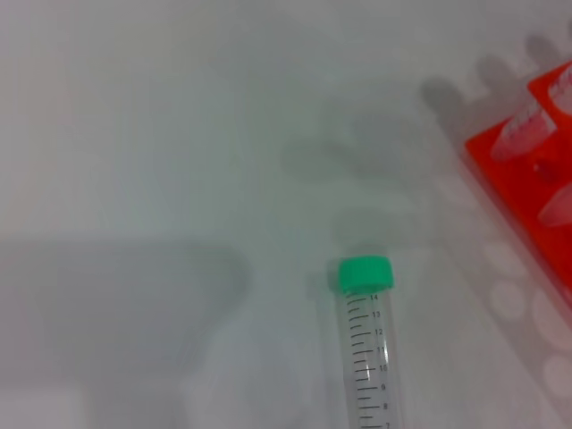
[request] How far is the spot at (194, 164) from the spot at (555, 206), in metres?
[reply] 0.151 metres
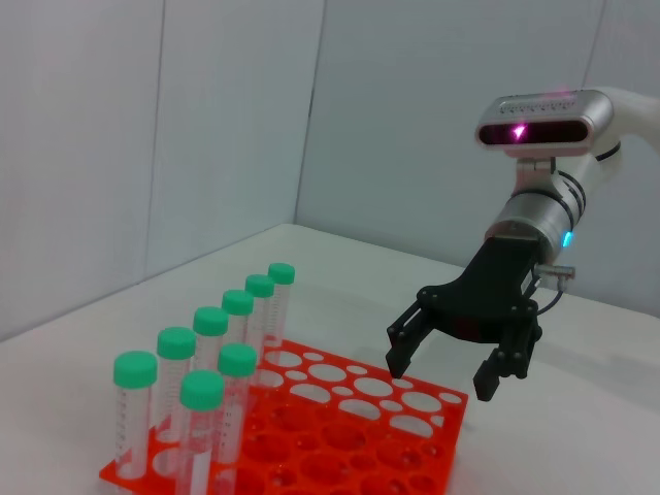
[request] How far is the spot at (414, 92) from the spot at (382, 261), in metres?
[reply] 0.252 metres
